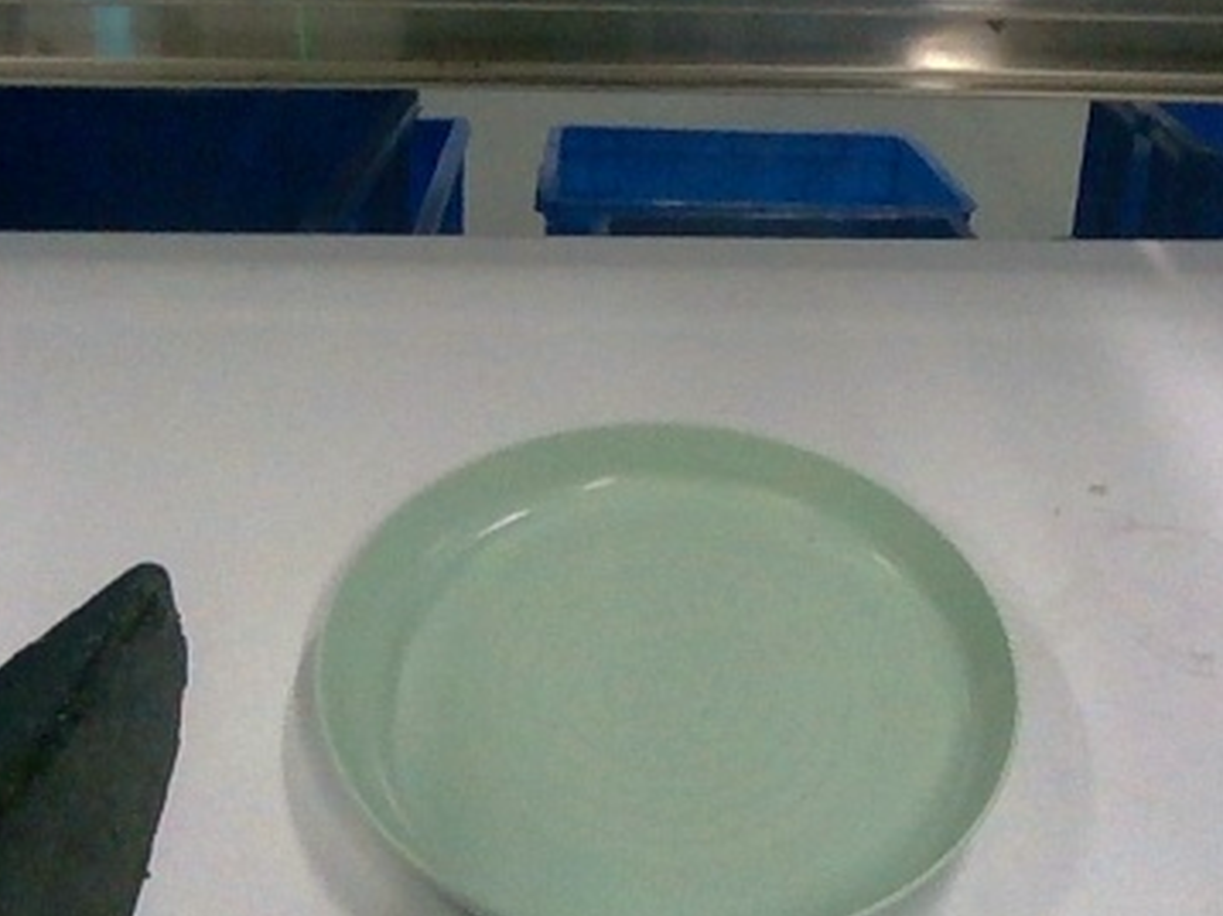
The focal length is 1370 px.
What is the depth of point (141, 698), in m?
0.090
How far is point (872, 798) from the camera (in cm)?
34.0
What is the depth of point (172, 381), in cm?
50.1
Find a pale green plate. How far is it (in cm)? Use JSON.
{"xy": [674, 671], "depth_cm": 37.7}
